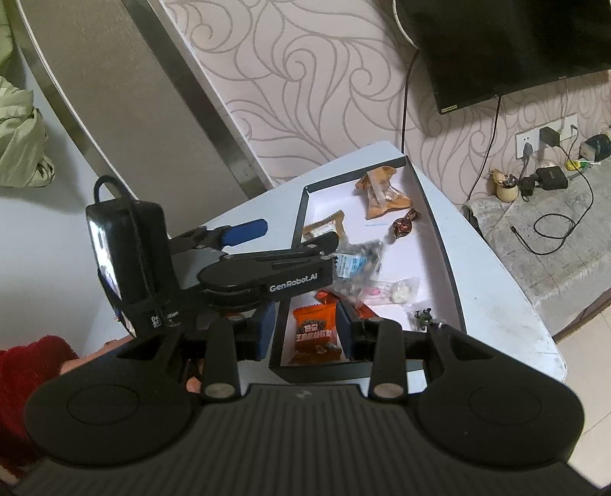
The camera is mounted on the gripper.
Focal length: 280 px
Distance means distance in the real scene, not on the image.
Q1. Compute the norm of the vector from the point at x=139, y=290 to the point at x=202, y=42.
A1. about 613 mm

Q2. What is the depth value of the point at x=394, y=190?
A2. about 374 mm

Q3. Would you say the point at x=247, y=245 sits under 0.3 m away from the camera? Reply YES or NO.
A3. NO

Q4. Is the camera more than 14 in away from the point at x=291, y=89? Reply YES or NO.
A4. YES

